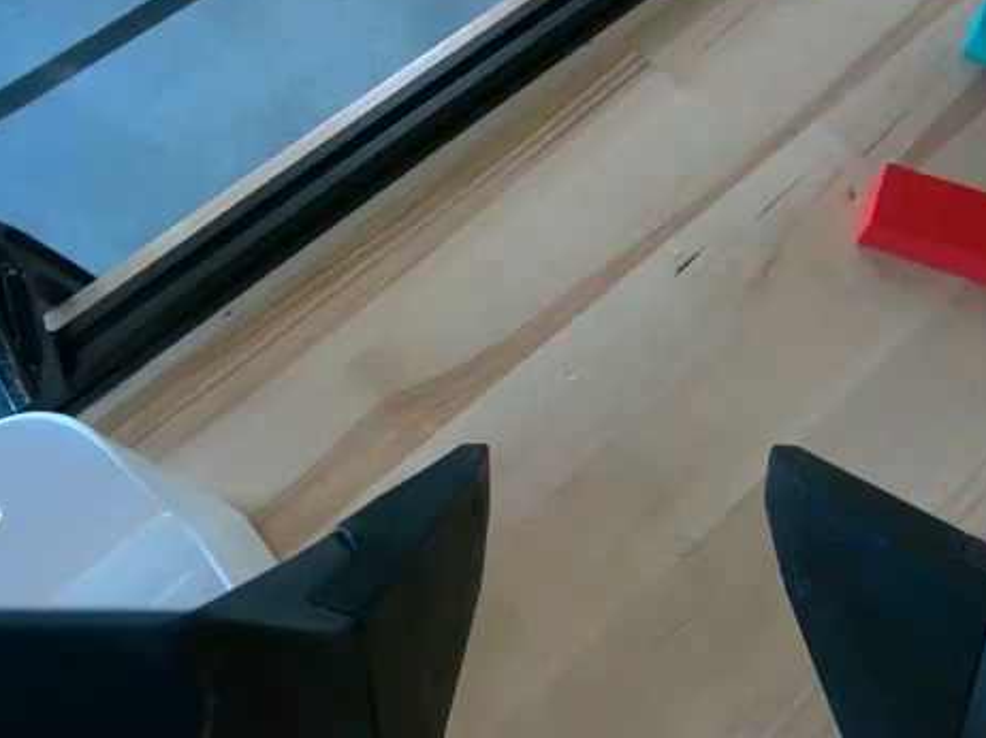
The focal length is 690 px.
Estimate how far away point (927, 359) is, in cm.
25.0
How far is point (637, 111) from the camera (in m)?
0.29
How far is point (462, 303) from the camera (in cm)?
26.3
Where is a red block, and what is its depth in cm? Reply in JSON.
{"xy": [935, 222], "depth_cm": 25.4}
